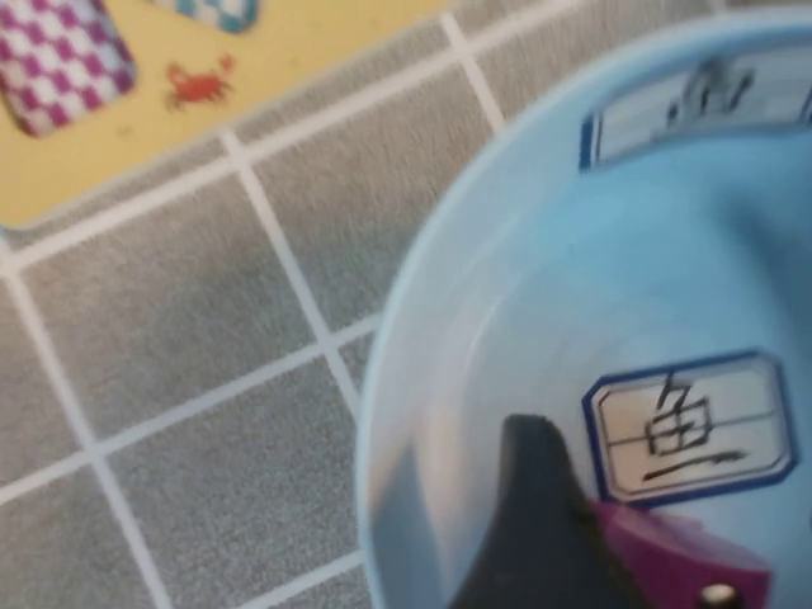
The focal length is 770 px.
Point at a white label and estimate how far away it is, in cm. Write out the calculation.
Pixel: (692, 425)
Edge pixels: (590, 450), (785, 411)
Size in the image = √((785 − 590)² + (450 − 411)²) = 199 px
Actual size ≈ 3.7 cm
Distance from the camera = focal length × actual size ÷ size in the image = 770 × 3.7 ÷ 199 = 14.3 cm
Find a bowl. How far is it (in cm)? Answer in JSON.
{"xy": [508, 254], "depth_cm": 13.6}
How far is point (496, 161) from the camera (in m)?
0.103
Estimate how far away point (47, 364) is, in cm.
14.6
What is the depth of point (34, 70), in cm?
14.4
